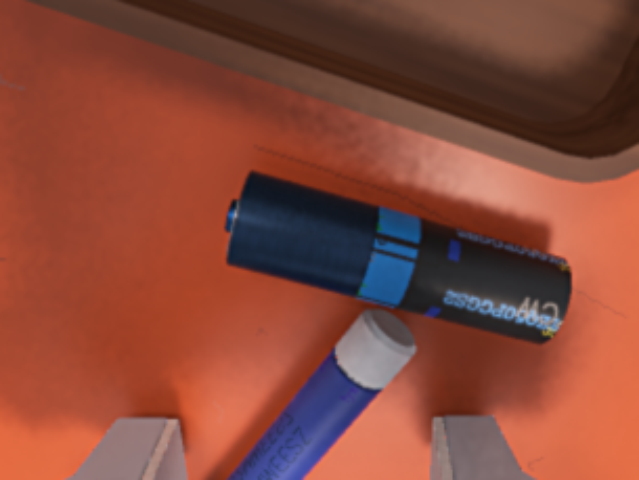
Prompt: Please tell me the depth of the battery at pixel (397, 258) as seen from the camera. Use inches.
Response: Depth: 3.6 inches.

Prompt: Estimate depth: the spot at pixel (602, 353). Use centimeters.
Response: 11.2 centimeters from the camera.

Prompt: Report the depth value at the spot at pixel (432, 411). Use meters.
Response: 0.118 meters.

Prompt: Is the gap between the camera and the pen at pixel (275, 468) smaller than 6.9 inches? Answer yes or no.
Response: yes

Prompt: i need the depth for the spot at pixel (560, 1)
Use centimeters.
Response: Estimated at 8.7 centimeters.

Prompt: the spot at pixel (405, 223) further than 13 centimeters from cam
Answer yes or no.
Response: no

